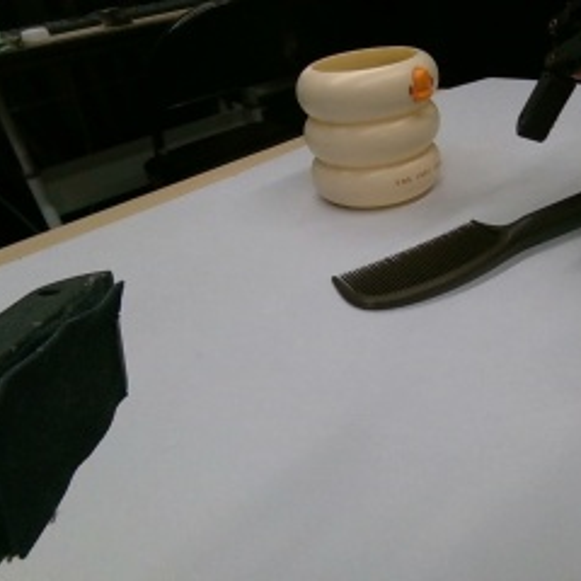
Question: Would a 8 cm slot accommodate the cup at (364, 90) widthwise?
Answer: nope

